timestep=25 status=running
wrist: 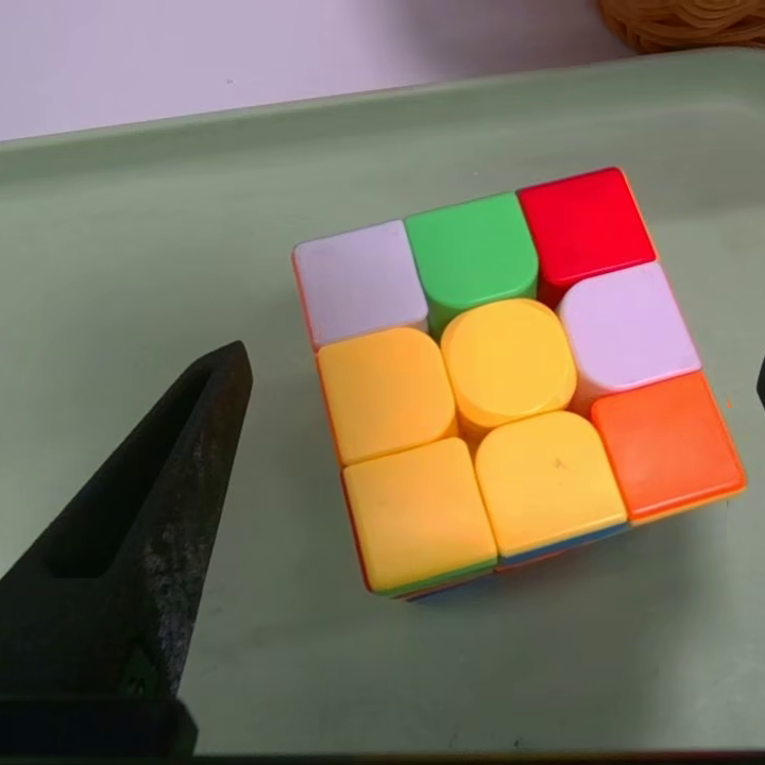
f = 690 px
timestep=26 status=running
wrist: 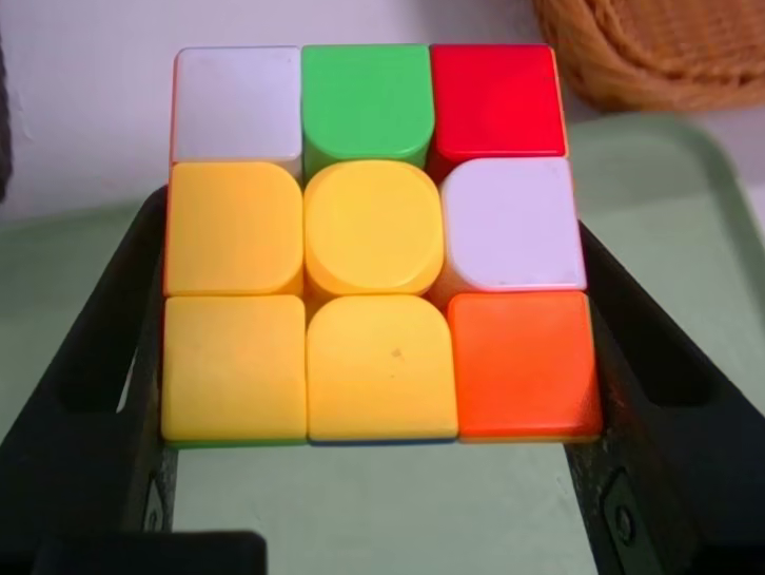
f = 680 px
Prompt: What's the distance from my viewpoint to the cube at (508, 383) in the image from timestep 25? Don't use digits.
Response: Ten centimetres.

